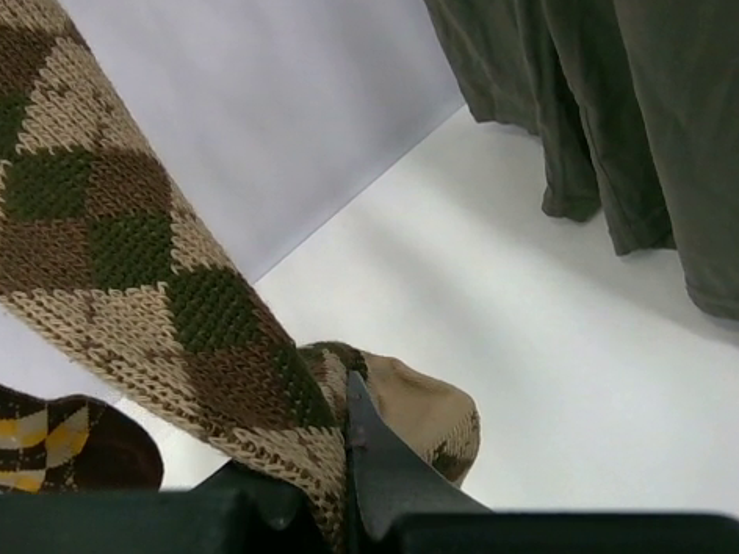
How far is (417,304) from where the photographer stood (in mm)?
557

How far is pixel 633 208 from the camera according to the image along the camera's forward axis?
42.8 centimetres

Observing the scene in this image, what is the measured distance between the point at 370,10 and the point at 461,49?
0.578 ft

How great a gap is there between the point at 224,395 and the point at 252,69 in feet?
2.082

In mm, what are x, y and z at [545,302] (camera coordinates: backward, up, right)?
(-478, -20, 134)

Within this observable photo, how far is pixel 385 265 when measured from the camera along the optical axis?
2.039 feet

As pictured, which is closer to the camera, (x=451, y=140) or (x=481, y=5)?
(x=481, y=5)

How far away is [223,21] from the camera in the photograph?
24.77 inches

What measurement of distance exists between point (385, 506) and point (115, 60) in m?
0.638

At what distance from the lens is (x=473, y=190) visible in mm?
625

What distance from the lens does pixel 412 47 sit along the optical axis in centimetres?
72.1

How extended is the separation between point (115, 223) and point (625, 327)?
1.324ft

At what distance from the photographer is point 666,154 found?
31.4 cm

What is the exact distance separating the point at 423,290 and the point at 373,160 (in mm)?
250

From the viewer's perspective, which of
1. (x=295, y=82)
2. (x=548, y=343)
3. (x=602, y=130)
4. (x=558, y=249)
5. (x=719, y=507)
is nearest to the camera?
(x=719, y=507)

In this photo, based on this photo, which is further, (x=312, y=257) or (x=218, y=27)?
(x=312, y=257)

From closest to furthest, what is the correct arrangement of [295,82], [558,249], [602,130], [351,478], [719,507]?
[351,478] < [719,507] < [602,130] < [558,249] < [295,82]

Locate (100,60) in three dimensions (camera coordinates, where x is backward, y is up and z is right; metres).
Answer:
(-0.597, 0.215, -0.266)

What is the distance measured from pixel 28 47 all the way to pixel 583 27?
13.73 inches

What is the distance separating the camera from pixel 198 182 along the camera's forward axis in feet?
2.252

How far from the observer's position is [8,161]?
8.2 cm

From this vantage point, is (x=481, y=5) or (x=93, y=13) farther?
(x=93, y=13)

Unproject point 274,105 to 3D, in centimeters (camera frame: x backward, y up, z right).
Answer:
(-68.5, 19.1, -10.6)
